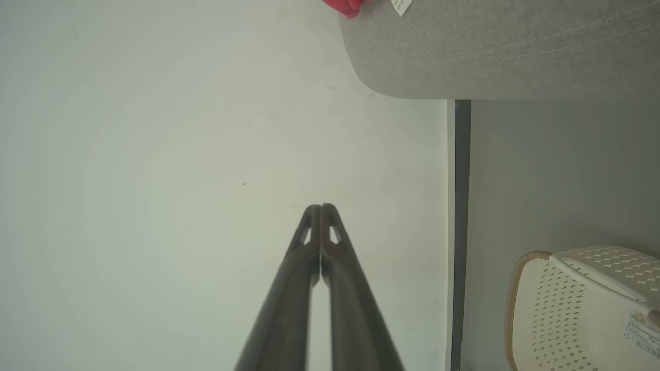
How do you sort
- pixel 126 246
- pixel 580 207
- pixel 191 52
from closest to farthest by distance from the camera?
pixel 580 207
pixel 191 52
pixel 126 246

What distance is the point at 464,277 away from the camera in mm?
707

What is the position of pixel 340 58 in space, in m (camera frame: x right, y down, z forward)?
(0.020, -0.317, 0.542)

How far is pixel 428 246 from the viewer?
0.734m

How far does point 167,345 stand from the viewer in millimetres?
686

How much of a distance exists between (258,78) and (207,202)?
0.301 metres

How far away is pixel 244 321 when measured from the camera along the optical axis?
70.6 centimetres

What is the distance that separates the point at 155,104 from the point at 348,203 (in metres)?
0.477

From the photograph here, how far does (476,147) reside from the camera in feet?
1.962

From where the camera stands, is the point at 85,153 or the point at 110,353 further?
the point at 110,353

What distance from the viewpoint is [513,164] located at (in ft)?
1.668

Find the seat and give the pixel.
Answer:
[495, 46]

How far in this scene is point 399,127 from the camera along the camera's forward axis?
2.007 feet

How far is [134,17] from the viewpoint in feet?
1.494

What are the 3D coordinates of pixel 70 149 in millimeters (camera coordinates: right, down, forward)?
(-552, -116, 507)

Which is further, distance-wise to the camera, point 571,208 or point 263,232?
point 263,232

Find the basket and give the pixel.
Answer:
(577, 304)

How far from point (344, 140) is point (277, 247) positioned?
0.320 meters

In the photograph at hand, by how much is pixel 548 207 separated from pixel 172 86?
76.4 cm
